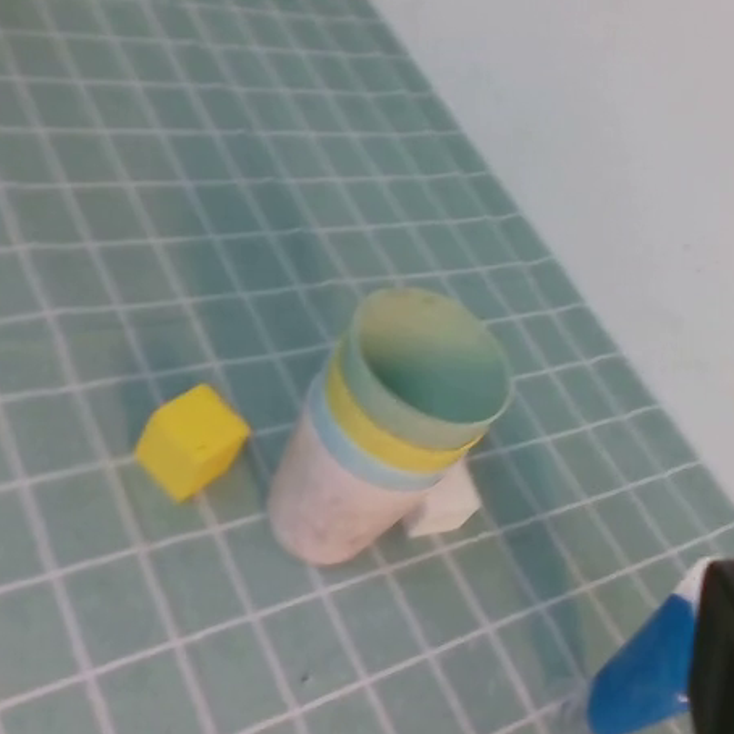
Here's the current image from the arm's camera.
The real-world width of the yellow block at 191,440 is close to 4.9 centimeters.
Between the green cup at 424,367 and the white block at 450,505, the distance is 9.6 centimeters.
